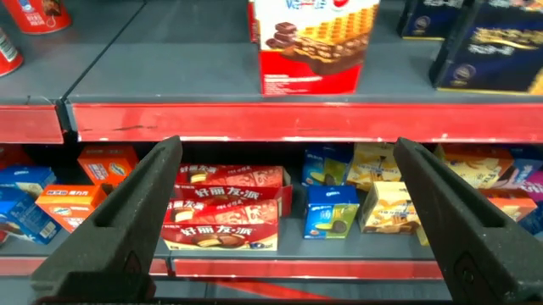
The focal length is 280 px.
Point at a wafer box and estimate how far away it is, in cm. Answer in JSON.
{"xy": [316, 30], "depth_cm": 20.7}
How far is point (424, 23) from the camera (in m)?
0.319
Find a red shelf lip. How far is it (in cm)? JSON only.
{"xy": [280, 122], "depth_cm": 25.0}
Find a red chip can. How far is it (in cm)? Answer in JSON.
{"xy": [42, 17], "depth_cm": 35.0}
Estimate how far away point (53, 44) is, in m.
0.337
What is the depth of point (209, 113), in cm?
24.8
